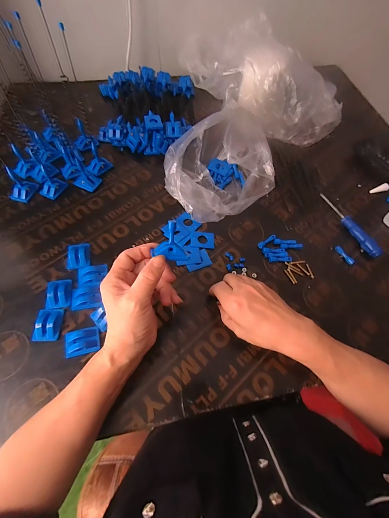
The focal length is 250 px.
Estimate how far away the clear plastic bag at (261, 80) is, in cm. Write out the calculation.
Edge pixels: (197, 35), (306, 146)
Actual size parallel to the image plane ≈ 36.0 cm
Size in pixels = sqrt((306 - 197)^2 + (146 - 35)^2) = 156 px
Depth = focal length * actual size / size in pixels = 250 * 36.0 / 156 = 57.7 cm
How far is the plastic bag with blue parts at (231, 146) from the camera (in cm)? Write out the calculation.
Edge pixels: (173, 197), (264, 133)
Actual size parallel to the image plane ≈ 20.2 cm
Size in pixels = sqrt((264 - 173)^2 + (197 - 133)^2) = 111 px
Depth = focal length * actual size / size in pixels = 250 * 20.2 / 111 = 45.5 cm
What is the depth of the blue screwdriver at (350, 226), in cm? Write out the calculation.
Edge pixels: (320, 194), (381, 255)
Actual size parallel to the image plane ≈ 15.7 cm
Size in pixels = sqrt((381 - 320)^2 + (255 - 194)^2) = 86 px
Depth = focal length * actual size / size in pixels = 250 * 15.7 / 86 = 45.6 cm
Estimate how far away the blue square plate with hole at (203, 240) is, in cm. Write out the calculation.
Edge pixels: (190, 240), (214, 240)
Actual size parallel to the image plane ≈ 4.3 cm
Size in pixels = 214 - 190 = 24 px
Depth = focal length * actual size / size in pixels = 250 * 4.3 / 24 = 44.8 cm
